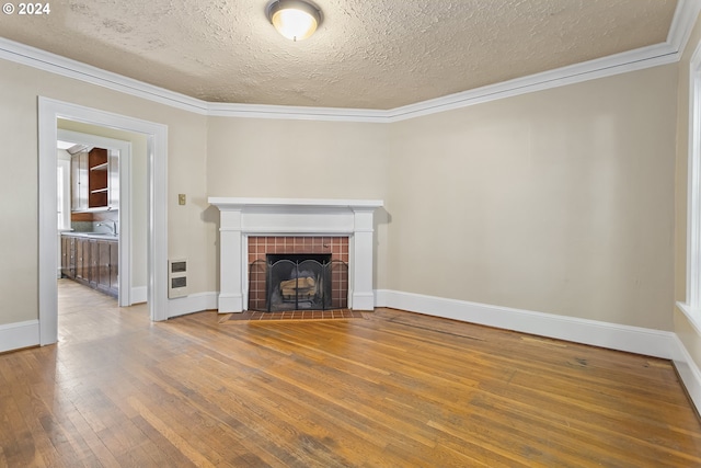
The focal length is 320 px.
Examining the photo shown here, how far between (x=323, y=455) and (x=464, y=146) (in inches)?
121

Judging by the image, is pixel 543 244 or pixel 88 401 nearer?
pixel 88 401

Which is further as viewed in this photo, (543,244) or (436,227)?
(436,227)

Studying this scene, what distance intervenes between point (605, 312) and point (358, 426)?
2.39m

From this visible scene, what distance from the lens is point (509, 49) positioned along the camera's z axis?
2.52 meters

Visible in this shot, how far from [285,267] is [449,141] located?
2.37m

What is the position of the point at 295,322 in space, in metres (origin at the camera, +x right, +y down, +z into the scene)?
(-0.58, 0.93, 3.37)

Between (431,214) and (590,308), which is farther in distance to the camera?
(431,214)

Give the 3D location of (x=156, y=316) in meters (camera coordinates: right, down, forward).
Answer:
(-2.07, 0.87, 3.41)

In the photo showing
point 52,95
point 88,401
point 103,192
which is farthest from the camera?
point 103,192

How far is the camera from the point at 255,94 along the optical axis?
11.3ft

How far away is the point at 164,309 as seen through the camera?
3.44 metres

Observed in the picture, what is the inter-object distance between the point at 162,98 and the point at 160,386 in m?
2.87

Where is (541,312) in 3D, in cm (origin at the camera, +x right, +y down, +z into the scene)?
(179, 74, 300)

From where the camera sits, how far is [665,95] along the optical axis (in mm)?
2461

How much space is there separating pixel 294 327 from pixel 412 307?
4.64ft

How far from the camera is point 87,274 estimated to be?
5180 millimetres

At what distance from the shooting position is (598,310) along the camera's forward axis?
9.00ft

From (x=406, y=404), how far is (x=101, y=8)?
310 centimetres

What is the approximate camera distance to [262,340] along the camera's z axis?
9.34 feet

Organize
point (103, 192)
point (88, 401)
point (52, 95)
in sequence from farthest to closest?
point (103, 192) > point (52, 95) > point (88, 401)

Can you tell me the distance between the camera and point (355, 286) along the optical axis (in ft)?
12.5

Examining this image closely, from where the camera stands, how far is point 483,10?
2.05m
